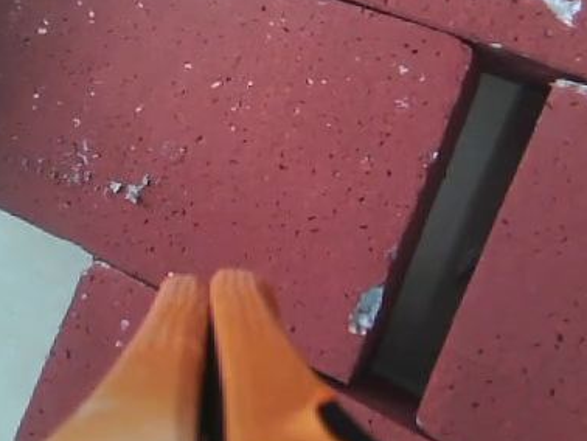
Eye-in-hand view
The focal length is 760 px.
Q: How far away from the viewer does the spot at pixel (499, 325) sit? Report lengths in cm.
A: 24.7 cm.
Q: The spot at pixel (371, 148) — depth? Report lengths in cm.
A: 26.0 cm.
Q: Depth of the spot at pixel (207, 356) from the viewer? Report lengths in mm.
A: 97 mm.
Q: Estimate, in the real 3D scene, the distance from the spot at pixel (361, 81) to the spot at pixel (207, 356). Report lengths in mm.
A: 179 mm.
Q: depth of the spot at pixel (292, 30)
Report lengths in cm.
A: 26.8 cm.
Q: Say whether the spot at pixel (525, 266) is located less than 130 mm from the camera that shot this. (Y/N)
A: N.
